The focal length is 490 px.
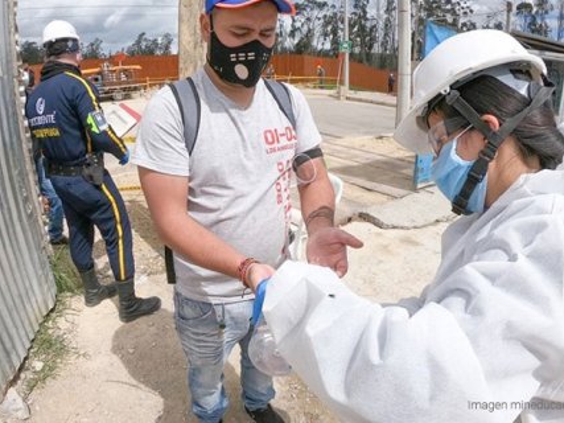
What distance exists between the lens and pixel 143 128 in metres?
1.65

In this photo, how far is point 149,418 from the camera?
8.72ft

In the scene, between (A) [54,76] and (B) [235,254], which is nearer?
(B) [235,254]

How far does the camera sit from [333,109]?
19.5m

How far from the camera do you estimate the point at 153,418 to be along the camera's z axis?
8.73 ft

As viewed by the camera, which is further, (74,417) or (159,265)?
(159,265)

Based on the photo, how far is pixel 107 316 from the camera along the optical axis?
3.55 meters

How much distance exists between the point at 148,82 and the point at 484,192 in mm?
26734

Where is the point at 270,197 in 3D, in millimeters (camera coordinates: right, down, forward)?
(-46, -54, 1914)

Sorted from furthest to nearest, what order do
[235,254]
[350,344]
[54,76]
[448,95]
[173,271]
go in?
[54,76], [173,271], [235,254], [448,95], [350,344]

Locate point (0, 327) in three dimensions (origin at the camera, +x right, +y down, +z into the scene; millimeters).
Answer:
(-1514, 622, 2635)

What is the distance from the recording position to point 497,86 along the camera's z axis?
3.73 ft

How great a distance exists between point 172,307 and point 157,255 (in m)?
0.85

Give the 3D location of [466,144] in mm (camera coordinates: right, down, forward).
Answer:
(444, -160, 1174)

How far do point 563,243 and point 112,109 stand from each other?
4484 mm

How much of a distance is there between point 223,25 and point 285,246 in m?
0.90

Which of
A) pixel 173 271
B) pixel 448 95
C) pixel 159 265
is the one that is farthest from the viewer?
pixel 159 265

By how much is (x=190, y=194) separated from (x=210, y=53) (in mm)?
508

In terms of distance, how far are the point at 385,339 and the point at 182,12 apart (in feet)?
12.3

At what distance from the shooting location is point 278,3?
165 centimetres

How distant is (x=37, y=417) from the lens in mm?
2627

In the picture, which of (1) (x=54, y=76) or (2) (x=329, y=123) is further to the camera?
(2) (x=329, y=123)

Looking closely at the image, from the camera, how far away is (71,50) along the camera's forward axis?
3553 millimetres
